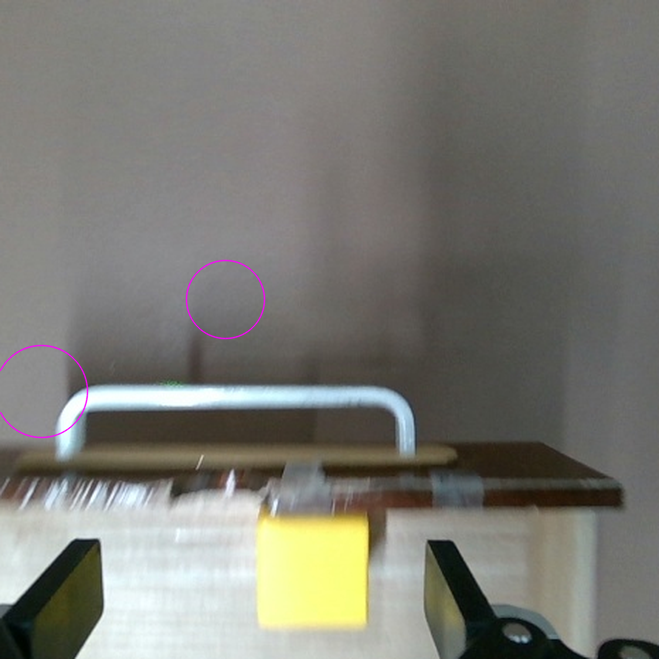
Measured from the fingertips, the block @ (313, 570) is 12 centimeters away.
